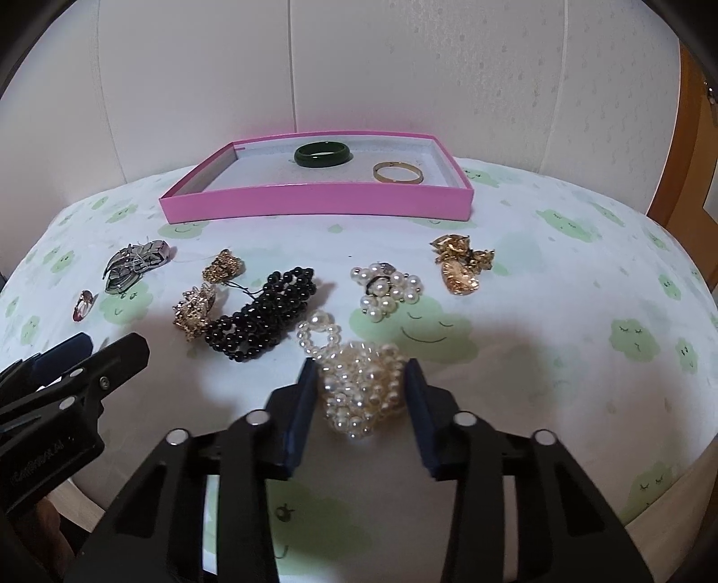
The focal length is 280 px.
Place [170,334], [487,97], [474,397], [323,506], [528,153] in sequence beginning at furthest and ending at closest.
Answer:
1. [528,153]
2. [487,97]
3. [170,334]
4. [474,397]
5. [323,506]

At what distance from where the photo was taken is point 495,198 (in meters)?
0.254

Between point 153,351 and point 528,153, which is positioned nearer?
point 153,351

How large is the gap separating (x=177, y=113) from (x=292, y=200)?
338mm

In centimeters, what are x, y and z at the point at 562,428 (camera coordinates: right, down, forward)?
(10.3, 6.4, 9.9)

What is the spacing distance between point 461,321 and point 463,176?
14.9 cm

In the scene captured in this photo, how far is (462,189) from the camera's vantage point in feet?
0.645

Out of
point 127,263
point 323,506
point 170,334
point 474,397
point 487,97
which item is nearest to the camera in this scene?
point 323,506

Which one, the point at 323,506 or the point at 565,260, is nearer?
the point at 323,506

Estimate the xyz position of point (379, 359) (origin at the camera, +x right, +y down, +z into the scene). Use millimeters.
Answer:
(9, 25, 113)

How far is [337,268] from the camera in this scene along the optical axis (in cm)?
17.6

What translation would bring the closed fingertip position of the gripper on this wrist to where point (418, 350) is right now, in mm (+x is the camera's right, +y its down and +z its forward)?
(29, -12, 6)

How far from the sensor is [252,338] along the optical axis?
128mm

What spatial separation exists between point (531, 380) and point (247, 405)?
142mm

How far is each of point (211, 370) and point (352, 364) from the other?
0.076 m

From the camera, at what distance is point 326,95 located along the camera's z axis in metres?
0.300

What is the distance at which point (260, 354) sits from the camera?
0.437ft

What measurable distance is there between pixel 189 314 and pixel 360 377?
0.361 feet

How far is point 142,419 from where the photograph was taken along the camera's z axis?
10.2cm

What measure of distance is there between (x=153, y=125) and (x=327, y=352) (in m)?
0.505

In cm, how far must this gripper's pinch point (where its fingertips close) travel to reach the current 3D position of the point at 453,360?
4.7

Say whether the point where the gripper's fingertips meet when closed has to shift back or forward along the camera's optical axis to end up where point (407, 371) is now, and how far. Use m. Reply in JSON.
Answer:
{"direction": "back", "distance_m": 0.021}

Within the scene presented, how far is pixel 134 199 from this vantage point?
297 millimetres

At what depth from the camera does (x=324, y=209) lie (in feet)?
0.715

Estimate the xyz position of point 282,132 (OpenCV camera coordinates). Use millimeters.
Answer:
(-112, -249, 342)

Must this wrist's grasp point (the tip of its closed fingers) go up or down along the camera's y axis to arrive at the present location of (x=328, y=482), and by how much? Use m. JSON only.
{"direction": "down", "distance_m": 0.036}
